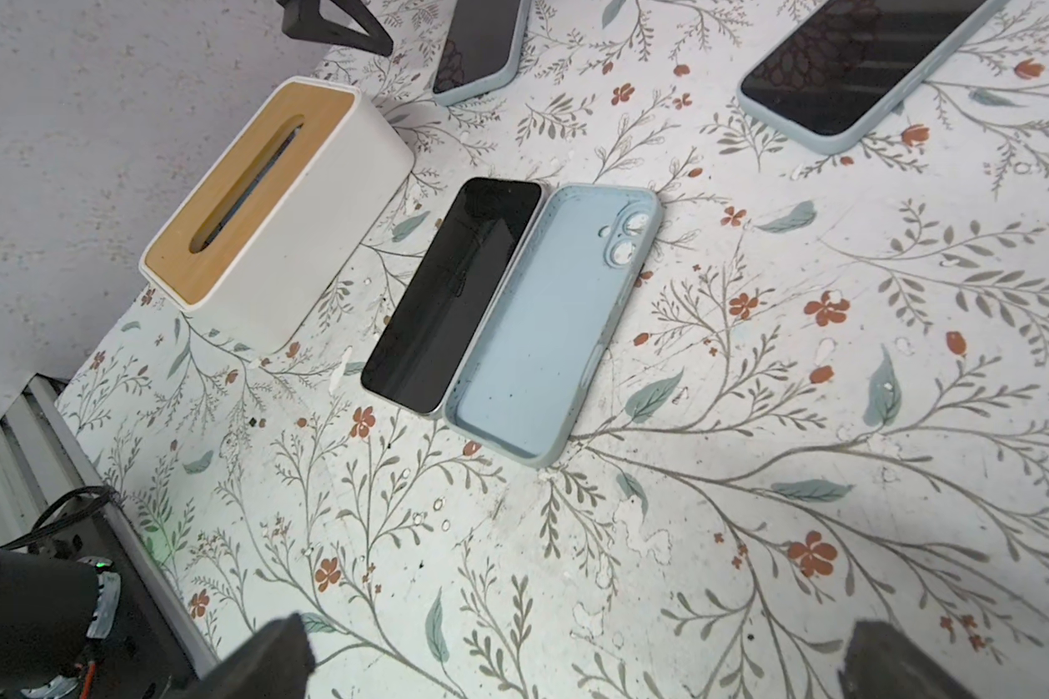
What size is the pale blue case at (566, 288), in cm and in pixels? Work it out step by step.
Physical size ≈ 15.4 cm
Edge pixels: (493, 448), (613, 187)
Apparent size = √((613 - 493)² + (448 - 187)²) = 287 px
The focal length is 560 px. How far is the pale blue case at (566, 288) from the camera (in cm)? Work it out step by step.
Depth = focal length × physical size / apparent size = 560 × 15.4 / 287 = 30.0 cm
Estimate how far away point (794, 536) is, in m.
0.211
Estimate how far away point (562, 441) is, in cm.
26.6
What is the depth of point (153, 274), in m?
0.395
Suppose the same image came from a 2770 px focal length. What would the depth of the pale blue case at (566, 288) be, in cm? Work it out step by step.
Depth = focal length × physical size / apparent size = 2770 × 15.4 / 287 = 148.6 cm
